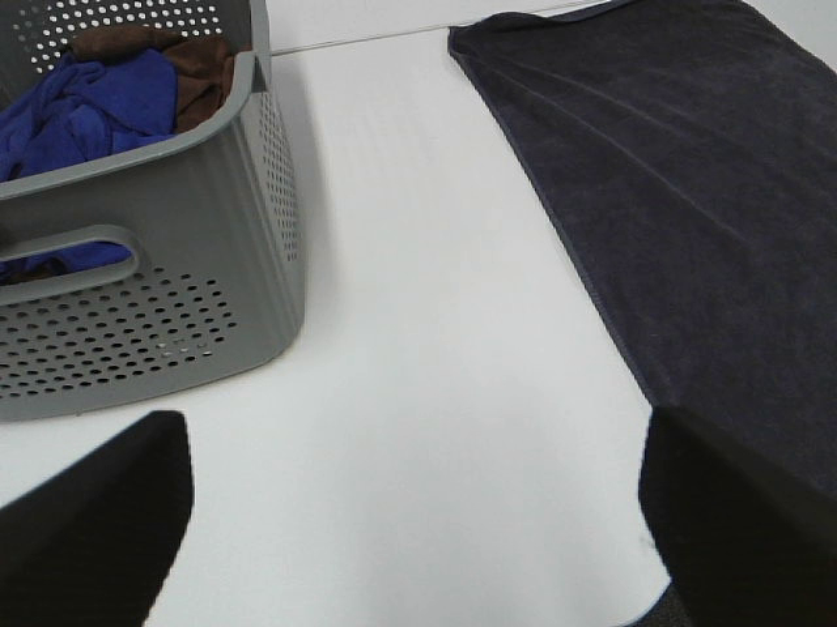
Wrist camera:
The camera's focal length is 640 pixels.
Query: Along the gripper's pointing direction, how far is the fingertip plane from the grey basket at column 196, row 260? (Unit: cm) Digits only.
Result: 21.7
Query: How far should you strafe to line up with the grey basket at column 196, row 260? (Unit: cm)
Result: 11.1 to the left
